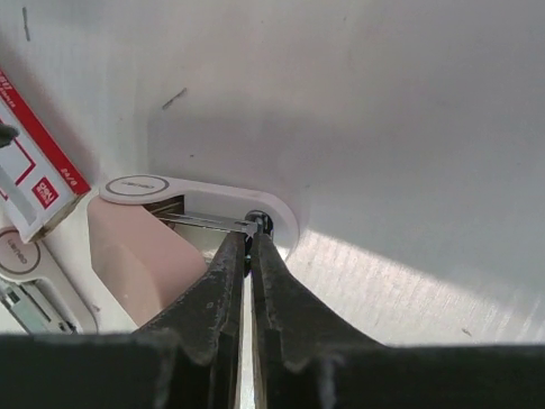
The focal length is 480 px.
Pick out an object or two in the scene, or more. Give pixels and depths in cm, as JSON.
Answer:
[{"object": "pink stapler", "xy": [133, 266], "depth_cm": 13.6}]

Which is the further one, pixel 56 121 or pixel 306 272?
pixel 56 121

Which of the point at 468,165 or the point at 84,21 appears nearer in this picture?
the point at 468,165

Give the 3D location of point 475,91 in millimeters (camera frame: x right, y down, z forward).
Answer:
(53, -29, 126)

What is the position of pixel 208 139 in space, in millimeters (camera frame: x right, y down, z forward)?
(-22, -22, 163)

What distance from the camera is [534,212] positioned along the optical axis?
0.131 m

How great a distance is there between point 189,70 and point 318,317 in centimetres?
10.3

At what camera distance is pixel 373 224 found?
0.491 ft

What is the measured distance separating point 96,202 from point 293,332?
0.102 metres

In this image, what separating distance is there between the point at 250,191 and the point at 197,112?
3.2 cm

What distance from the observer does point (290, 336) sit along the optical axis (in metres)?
0.075

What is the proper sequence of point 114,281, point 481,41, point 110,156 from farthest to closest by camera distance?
point 110,156, point 114,281, point 481,41

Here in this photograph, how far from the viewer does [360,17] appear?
131 mm

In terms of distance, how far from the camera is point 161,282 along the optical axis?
12.8cm

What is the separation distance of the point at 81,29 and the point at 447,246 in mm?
144

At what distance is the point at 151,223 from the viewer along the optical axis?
146 millimetres

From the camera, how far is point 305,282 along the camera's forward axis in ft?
0.548

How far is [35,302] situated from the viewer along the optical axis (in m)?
0.207
